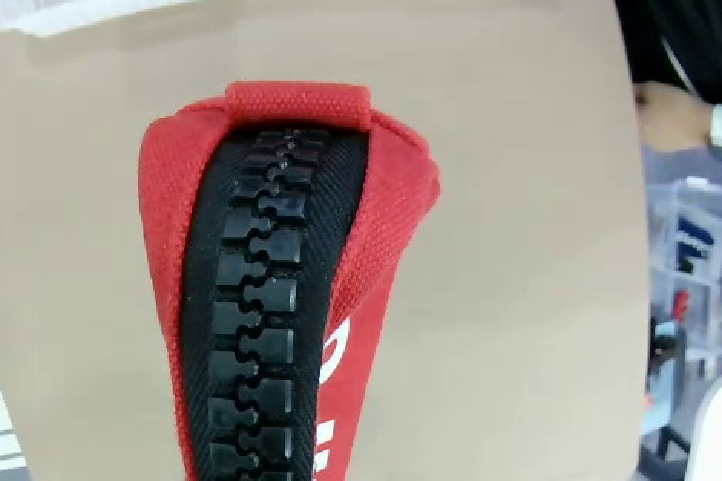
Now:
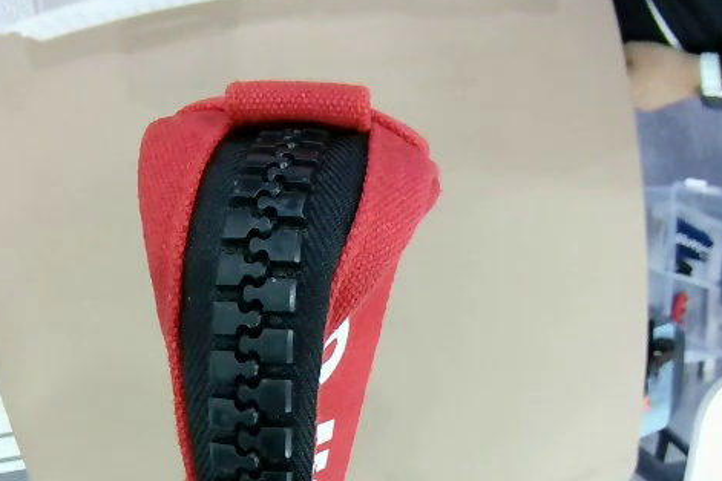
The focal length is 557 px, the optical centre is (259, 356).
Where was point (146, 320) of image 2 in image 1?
[147, 317]
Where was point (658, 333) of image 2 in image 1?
[659, 331]
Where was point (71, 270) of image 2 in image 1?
[71, 266]
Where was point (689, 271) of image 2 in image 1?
[690, 269]
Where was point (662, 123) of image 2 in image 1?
hidden
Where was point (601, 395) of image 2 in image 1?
[603, 393]
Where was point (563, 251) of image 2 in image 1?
[564, 249]
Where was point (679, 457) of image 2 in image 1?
[680, 455]
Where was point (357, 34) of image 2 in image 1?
[359, 30]
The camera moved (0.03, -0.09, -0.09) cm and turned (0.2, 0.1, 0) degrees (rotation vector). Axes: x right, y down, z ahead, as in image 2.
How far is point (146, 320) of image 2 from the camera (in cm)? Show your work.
Same point in image 1: (147, 317)
Lens distortion: small
With the camera's turn undone = (147, 317) rotated by (-0.2, -0.1, 0) degrees = (146, 319)
Parallax in y = 319 − 320 = -1 px, too small to triangulate
Estimated depth ≈ 41.9 cm
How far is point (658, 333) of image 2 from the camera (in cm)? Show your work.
Same point in image 1: (659, 331)
Lens distortion: too large to triangulate
Estimated depth ≈ 96.5 cm
